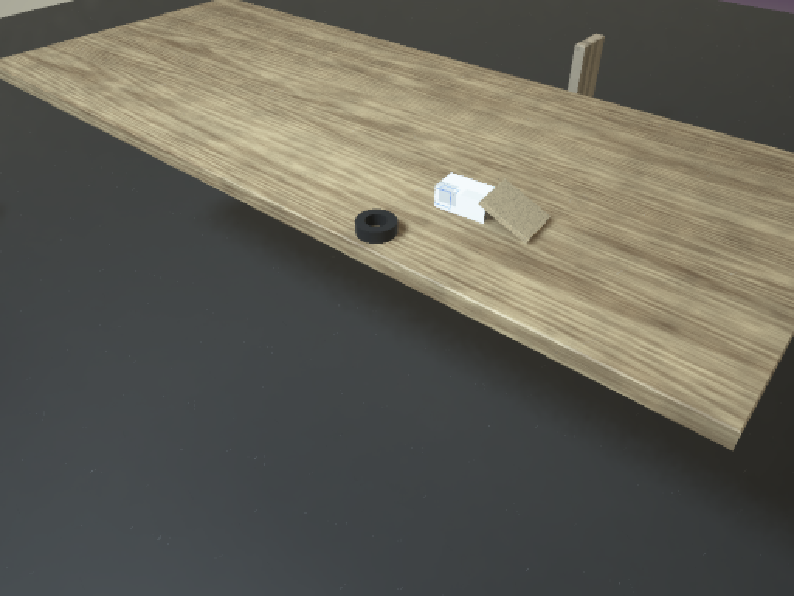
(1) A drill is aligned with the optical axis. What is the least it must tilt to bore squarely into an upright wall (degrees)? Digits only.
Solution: 39
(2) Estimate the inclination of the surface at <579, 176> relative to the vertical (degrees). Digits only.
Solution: 90
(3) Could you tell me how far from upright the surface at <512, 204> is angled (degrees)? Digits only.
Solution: 65
